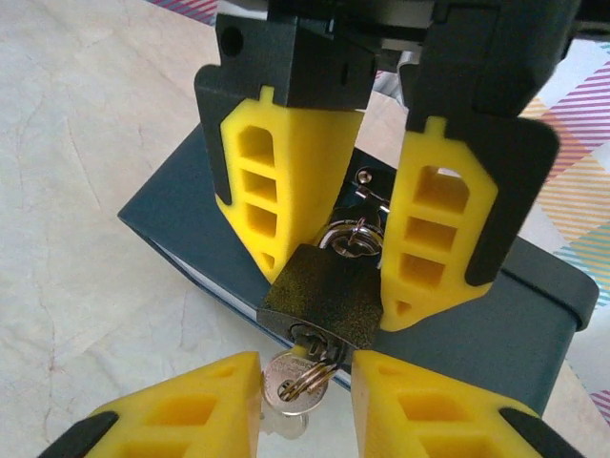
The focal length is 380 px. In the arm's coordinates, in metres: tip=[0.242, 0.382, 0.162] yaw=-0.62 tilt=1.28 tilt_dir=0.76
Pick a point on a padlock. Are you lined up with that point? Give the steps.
Padlock: at (324, 303)
Going straight down, the gripper lands at: (303, 373)
Offset right in the image ≈ 0.002 m
Offset up in the image ≈ 0.016 m
Image right, in the arm's axes = (cos(yaw), sin(yaw)) = (cos(-0.62), sin(-0.62)) = (0.814, -0.581)
Image up, in the arm's axes = (-sin(yaw), cos(yaw)) = (0.581, 0.814)
Move = offset right * image right + offset up * image up = 0.002 * (0.814, -0.581) + 0.016 * (0.581, 0.814) = (0.011, 0.012) m
Goal = tip + move = (0.242, 0.382) + (0.011, 0.012) = (0.253, 0.394) m
Distance to move = sqrt(0.011^2 + 0.012^2) = 0.016 m
Lined up (within 0.02 m)? 0.016 < 0.02, so yes
